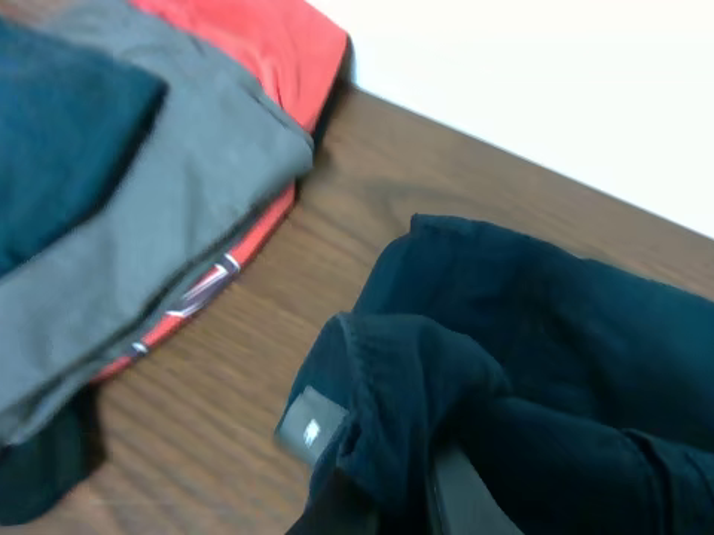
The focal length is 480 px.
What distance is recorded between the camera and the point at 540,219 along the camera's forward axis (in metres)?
0.353

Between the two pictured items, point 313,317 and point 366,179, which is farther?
point 366,179

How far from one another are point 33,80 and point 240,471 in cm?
26.8

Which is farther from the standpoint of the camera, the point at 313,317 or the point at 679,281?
the point at 679,281

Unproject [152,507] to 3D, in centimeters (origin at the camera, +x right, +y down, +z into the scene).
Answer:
(-10.0, 11.8, 24.6)

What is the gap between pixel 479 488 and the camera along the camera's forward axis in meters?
0.062

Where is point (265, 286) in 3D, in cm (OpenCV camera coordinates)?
(-5.7, 1.2, 31.3)

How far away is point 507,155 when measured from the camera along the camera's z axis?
386 mm

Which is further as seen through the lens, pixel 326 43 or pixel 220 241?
pixel 326 43

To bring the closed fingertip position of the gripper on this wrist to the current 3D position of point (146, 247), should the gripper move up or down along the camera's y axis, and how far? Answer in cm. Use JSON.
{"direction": "up", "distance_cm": 4.5}

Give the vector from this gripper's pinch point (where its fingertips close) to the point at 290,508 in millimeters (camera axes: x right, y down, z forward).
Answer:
(-41, 88, 152)

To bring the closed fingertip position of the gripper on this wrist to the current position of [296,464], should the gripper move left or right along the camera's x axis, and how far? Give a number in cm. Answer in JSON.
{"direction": "left", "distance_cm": 3.9}

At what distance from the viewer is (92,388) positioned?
275 mm

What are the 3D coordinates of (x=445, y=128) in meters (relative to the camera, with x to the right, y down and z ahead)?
(0.075, -0.116, 0.399)

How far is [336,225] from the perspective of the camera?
1.118 ft

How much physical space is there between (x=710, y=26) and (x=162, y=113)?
33.3 cm

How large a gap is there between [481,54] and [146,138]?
0.233 metres

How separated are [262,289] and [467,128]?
0.703 ft

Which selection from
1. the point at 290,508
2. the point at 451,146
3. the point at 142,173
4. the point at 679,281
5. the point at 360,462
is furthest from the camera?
the point at 451,146

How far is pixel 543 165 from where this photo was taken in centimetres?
38.2

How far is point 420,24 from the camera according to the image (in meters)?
0.347

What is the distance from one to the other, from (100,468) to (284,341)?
0.111m

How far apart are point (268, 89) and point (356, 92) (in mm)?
102

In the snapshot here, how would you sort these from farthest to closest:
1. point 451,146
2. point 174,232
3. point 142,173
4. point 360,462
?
point 451,146, point 142,173, point 174,232, point 360,462

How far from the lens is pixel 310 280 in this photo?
12.49 inches

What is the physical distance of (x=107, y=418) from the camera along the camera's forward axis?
0.877ft

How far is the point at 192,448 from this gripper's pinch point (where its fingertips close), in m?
0.200
